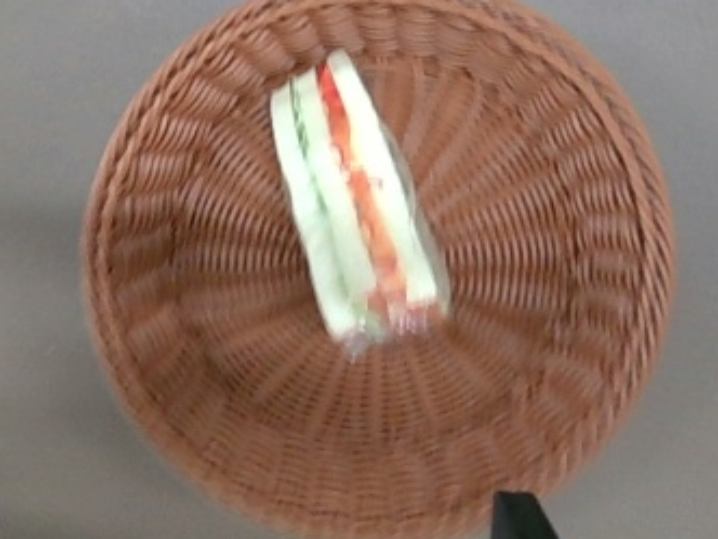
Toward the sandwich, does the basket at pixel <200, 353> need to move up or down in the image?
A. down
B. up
B. up
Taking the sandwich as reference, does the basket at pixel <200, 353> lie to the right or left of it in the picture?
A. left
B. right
A. left
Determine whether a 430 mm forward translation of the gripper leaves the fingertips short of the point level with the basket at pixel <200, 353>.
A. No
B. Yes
A. No
